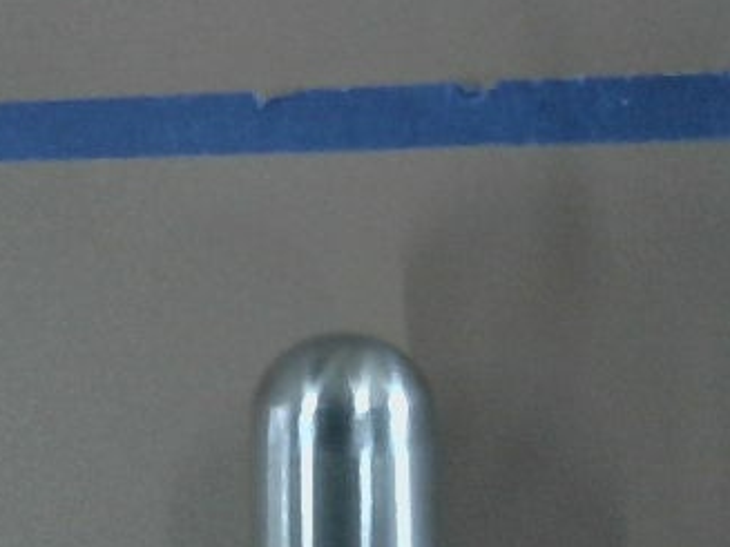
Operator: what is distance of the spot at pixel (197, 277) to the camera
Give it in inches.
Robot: roughly 6.5 inches
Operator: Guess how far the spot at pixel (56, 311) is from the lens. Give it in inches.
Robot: roughly 6.7 inches
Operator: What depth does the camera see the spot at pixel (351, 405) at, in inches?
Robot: roughly 5.8 inches
